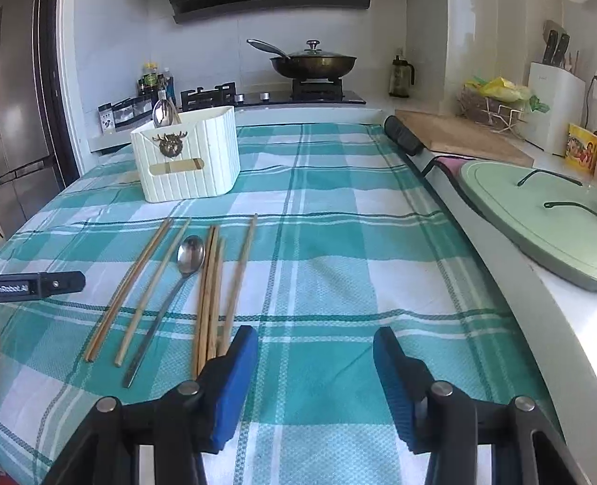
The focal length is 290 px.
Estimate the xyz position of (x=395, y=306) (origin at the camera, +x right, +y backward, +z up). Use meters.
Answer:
(0.086, -0.242, -0.056)

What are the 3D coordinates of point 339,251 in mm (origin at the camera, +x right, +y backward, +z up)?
(44, -314, -10)

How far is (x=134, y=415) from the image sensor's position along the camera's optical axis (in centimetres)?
6.6

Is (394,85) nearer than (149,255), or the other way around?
(149,255)

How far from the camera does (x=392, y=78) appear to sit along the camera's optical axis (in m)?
1.098

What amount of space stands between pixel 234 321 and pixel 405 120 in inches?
21.79

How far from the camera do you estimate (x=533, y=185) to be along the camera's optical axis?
0.922ft

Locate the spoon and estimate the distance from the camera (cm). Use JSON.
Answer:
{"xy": [188, 255], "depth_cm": 29.8}

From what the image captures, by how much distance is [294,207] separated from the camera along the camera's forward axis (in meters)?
0.404

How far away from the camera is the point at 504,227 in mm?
216

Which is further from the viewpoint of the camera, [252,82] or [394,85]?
[252,82]

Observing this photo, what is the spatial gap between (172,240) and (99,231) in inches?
6.39

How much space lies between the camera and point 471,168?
325 millimetres

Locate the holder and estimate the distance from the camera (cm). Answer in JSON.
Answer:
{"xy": [186, 159], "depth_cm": 40.8}

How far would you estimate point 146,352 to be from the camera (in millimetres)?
211

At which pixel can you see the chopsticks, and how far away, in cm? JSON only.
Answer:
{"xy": [207, 284], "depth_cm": 27.5}

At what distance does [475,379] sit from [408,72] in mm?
1243

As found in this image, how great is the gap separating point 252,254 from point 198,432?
10.28 inches

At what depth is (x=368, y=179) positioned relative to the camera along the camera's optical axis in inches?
18.40
